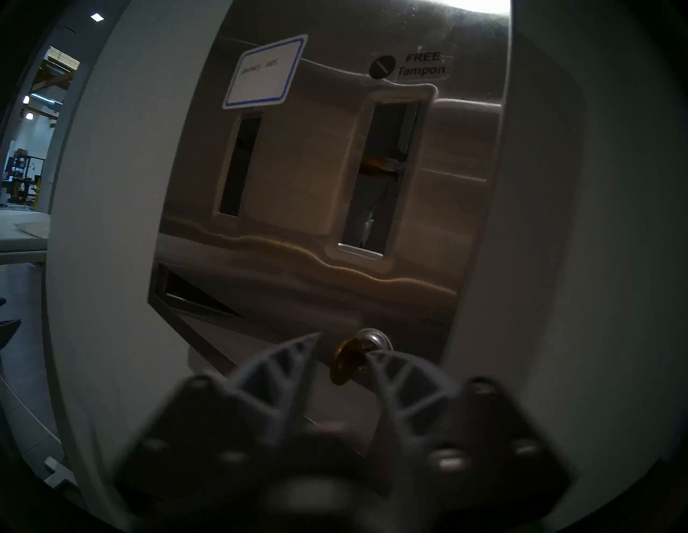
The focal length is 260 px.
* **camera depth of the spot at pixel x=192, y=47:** 10.7 in
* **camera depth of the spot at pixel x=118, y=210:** 12.9 in
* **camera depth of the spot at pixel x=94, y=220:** 13.3 in
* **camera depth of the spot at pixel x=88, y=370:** 14.0 in
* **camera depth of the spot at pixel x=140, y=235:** 13.1 in
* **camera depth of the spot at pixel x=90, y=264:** 13.6 in
